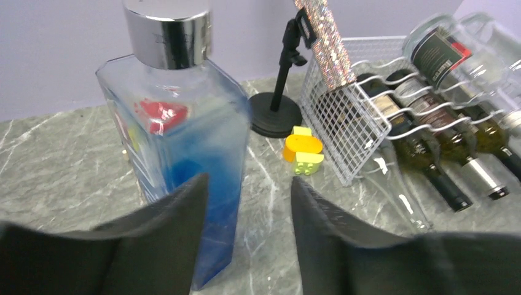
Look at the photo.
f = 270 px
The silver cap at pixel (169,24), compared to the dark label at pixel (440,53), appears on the left side in the image.
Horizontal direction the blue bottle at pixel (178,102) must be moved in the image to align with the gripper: right.
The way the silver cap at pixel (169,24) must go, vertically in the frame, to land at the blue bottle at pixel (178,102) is down.
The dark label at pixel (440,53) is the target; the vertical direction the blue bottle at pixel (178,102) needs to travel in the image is up.
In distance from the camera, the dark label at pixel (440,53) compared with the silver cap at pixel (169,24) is farther.
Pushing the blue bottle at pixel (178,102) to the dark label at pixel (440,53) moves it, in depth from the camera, farther
